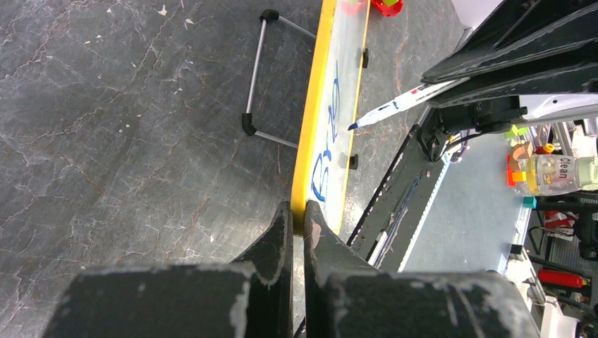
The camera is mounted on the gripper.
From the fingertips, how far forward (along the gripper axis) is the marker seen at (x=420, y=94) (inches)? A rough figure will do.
3 in.

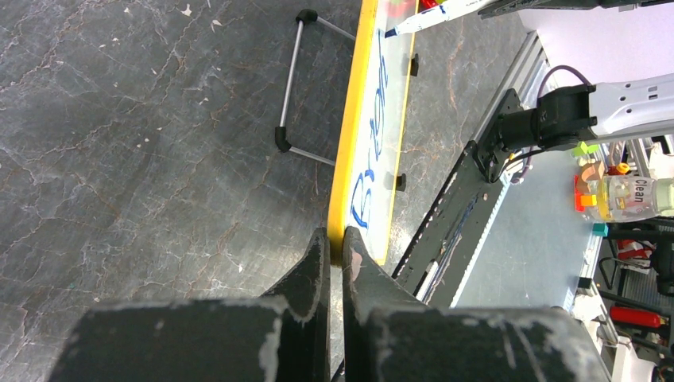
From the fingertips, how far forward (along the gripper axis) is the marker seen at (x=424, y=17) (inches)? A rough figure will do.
4 in.

